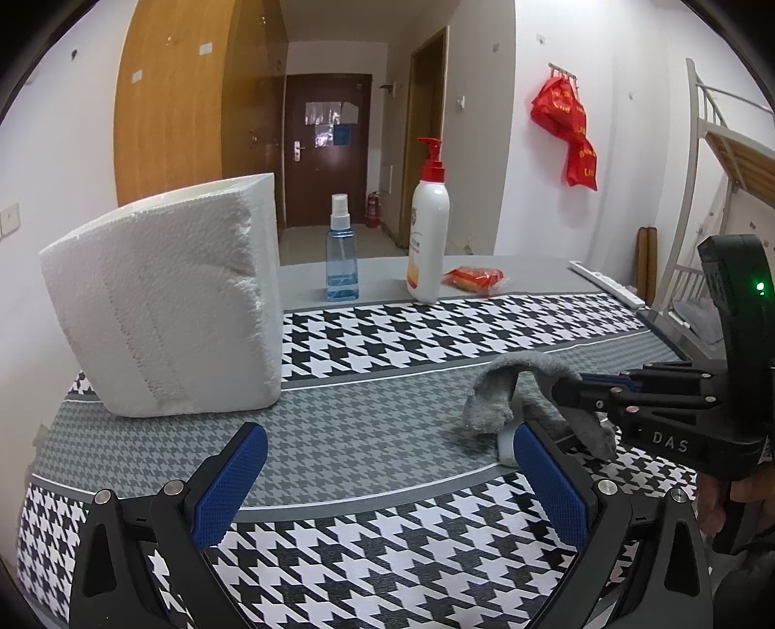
### Seen from the camera, does the blue spray bottle have to move closer or farther to get over to the large white foam block at (x=165, y=289)?
Closer

### The large white foam block at (x=165, y=289) is the destination. Which way should the blue spray bottle be pushed: left or right?
Left

### Is the width of the blue spray bottle smaller than 0.6 inches?
No

